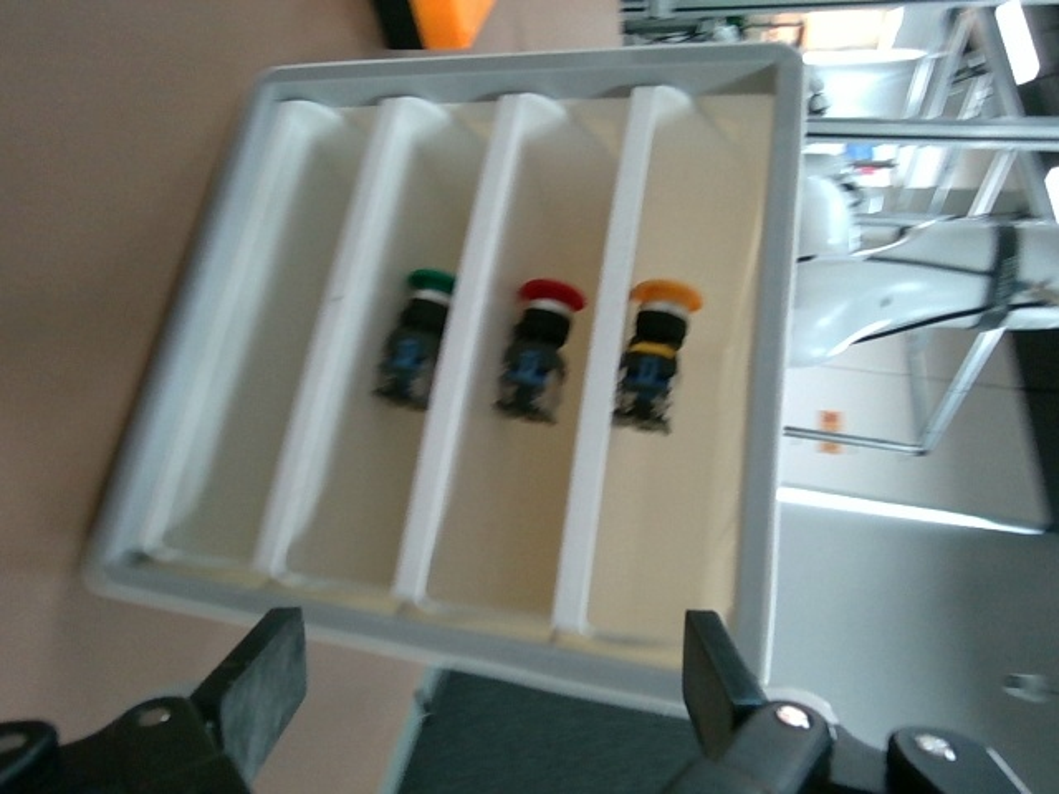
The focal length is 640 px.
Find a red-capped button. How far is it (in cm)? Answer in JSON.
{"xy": [538, 346], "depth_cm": 35.5}
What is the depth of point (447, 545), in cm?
28.6
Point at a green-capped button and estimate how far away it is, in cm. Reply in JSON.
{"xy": [417, 339], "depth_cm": 35.9}
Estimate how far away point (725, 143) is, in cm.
33.1
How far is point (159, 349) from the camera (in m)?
0.320
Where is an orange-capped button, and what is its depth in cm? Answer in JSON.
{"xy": [656, 356], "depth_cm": 33.1}
